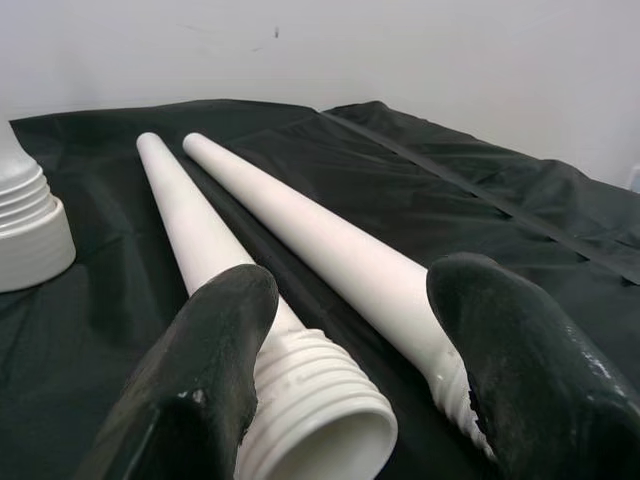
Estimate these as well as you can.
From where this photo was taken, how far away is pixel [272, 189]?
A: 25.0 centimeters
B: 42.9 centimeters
A: 25.0 centimeters
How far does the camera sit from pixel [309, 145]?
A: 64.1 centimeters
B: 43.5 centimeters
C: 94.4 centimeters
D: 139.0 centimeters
B: 43.5 centimeters
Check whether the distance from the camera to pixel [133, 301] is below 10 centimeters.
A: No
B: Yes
A: No
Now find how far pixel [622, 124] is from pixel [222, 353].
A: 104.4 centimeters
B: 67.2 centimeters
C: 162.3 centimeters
A: 104.4 centimeters
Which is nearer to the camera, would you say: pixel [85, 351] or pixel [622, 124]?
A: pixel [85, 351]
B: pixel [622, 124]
A: pixel [85, 351]
